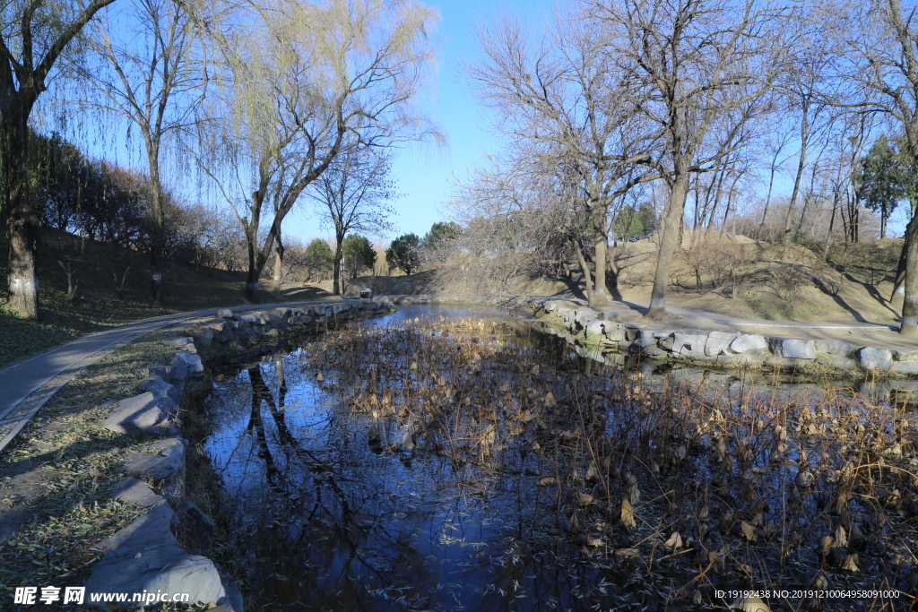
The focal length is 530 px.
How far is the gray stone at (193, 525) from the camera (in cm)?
332.6
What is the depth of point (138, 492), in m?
3.232
